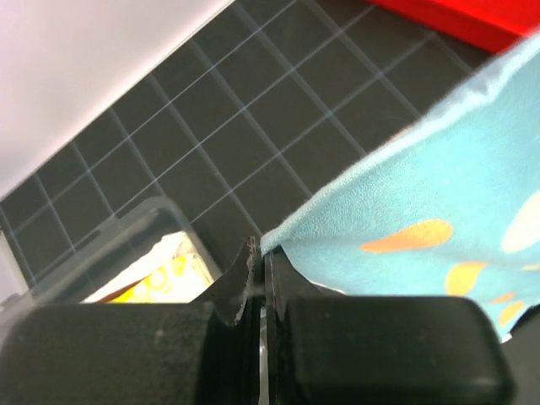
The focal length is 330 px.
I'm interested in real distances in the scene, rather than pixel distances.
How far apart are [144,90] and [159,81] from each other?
1.40 inches

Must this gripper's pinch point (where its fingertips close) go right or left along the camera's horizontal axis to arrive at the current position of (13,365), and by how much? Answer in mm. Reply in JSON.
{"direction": "left", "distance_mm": 20}

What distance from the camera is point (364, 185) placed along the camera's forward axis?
142 mm

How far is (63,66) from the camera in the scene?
0.550m

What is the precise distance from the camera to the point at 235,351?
53 millimetres

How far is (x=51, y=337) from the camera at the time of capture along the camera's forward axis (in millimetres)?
32

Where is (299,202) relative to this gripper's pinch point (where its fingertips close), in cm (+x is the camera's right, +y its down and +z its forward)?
(5.1, -2.2, 39.8)

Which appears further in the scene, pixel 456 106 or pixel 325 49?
pixel 325 49

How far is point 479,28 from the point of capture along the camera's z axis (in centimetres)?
47.1

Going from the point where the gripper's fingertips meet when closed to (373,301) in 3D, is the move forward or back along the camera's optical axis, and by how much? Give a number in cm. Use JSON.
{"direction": "back", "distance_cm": 11.5}

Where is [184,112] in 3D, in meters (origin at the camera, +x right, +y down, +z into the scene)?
(-0.161, -0.171, 0.617)

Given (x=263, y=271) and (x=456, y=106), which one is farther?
(x=456, y=106)

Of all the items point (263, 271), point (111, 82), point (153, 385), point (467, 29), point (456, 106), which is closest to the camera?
point (153, 385)

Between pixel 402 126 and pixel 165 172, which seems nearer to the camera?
pixel 402 126

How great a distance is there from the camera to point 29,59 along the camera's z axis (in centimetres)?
51.0

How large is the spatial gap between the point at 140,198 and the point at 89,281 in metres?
0.173

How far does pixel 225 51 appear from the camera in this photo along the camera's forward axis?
0.617 metres

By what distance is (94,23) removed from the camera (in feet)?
1.720

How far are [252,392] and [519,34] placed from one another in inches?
22.23

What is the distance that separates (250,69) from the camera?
601 mm

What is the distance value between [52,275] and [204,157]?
0.330m

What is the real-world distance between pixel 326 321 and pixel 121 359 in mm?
20

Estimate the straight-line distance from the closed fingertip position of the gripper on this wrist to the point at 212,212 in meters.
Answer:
0.439

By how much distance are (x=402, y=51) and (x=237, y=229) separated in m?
0.405

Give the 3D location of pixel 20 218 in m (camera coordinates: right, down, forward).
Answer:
(-0.507, 0.028, 0.663)

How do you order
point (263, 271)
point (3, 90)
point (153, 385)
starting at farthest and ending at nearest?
point (3, 90) > point (263, 271) > point (153, 385)

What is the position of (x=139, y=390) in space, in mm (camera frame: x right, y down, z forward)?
(-12, 17, 29)
